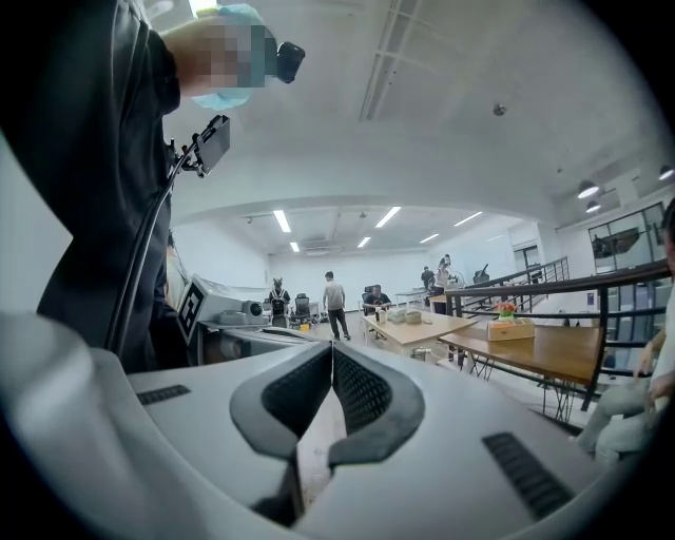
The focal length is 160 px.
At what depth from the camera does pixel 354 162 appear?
1.71 meters

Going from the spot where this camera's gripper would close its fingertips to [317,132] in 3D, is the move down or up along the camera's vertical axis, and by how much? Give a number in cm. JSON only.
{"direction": "up", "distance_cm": 180.2}

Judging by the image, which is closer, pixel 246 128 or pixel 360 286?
pixel 246 128

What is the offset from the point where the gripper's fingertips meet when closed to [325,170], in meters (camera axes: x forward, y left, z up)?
(1.548, 0.099, 1.139)

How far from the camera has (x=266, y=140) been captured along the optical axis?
1.64m

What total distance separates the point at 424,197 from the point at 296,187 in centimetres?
155.6

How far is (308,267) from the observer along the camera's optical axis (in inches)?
243.71

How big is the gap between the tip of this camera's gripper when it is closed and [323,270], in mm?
6145

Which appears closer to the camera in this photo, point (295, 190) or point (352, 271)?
point (295, 190)

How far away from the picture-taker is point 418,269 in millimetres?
6538

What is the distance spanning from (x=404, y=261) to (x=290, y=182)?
606.8 cm

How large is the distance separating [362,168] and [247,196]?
1354mm

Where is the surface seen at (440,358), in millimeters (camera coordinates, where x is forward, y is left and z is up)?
(1884, -1546, -1355)

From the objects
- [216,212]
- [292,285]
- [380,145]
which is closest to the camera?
[216,212]

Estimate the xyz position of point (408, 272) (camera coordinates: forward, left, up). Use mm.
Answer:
(6466, -3180, -304)

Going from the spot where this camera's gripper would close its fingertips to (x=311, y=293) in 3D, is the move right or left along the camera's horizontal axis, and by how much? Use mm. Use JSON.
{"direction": "left", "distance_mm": 887}

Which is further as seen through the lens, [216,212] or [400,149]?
[400,149]

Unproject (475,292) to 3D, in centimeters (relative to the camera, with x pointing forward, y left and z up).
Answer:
(131.3, -144.5, -27.9)

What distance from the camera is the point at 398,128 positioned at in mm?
1874

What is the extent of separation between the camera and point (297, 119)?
1715 millimetres

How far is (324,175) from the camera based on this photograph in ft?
5.38

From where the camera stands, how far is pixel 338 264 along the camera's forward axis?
20.623 feet

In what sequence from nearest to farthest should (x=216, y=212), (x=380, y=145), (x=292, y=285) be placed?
(x=216, y=212) → (x=380, y=145) → (x=292, y=285)

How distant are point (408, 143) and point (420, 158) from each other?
0.948ft

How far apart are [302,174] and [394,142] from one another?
1.42 m

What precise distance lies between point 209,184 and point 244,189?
526 millimetres

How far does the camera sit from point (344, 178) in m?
1.66
